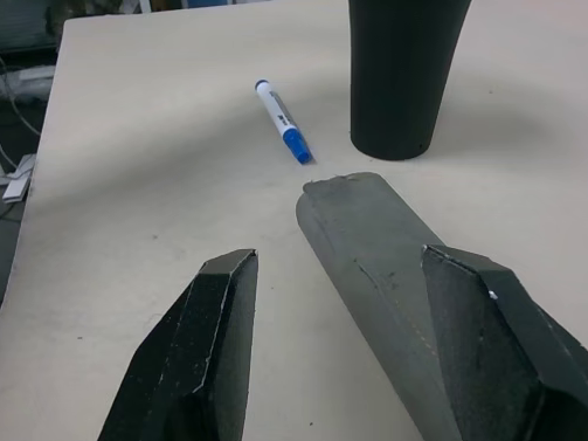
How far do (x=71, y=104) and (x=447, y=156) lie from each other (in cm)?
32.4

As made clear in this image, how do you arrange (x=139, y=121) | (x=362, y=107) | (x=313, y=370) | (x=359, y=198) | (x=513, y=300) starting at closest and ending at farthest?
1. (x=513, y=300)
2. (x=313, y=370)
3. (x=359, y=198)
4. (x=362, y=107)
5. (x=139, y=121)

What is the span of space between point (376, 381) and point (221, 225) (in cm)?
12.9

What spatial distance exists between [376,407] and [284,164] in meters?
0.183

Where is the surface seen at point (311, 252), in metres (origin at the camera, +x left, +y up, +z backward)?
(-0.010, -0.017, -0.254)

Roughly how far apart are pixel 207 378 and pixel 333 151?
0.928 ft

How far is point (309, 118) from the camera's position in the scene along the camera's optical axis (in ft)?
1.221

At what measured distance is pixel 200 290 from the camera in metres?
0.076

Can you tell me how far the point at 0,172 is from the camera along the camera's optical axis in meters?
1.374

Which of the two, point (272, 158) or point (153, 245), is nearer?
point (153, 245)

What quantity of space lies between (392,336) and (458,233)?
102mm

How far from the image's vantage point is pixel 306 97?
403mm

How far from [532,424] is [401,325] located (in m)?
0.117

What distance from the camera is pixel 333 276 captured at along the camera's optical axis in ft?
0.753

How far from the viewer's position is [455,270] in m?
0.087

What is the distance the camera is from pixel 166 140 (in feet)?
1.152

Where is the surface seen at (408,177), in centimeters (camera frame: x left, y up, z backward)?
(-7.5, 2.9, -30.5)

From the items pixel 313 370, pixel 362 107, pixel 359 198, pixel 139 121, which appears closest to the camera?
pixel 313 370

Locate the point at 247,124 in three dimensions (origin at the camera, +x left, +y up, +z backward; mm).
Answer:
(37, 77, -368)

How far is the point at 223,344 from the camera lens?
2.66 inches

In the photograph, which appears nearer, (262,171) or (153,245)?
(153,245)

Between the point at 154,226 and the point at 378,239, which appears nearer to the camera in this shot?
the point at 378,239

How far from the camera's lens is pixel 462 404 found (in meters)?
0.082
